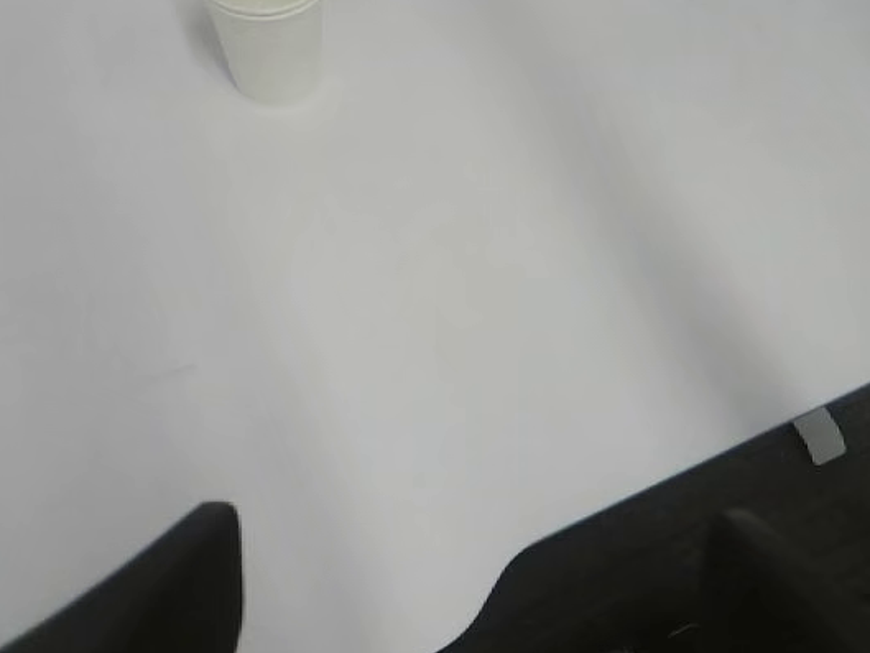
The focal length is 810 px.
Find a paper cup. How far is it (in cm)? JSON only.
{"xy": [267, 28], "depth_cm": 40.6}
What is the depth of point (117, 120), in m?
0.461
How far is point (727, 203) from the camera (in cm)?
48.5
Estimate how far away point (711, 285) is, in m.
0.459
